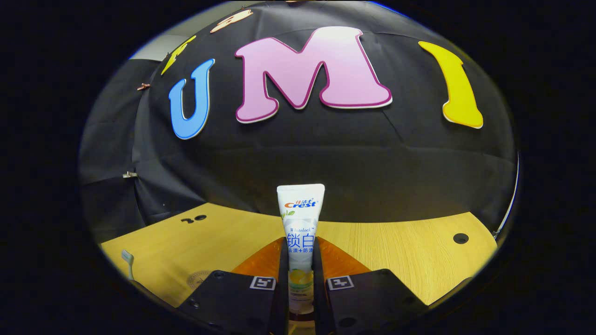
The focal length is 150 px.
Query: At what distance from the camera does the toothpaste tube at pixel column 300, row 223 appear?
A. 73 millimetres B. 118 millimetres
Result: B
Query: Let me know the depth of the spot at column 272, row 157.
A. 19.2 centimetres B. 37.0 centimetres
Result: B
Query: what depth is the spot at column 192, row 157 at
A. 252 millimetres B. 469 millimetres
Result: B
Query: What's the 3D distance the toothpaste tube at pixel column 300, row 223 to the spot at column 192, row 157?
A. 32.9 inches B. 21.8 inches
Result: B
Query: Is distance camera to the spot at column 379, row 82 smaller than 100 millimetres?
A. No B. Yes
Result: A
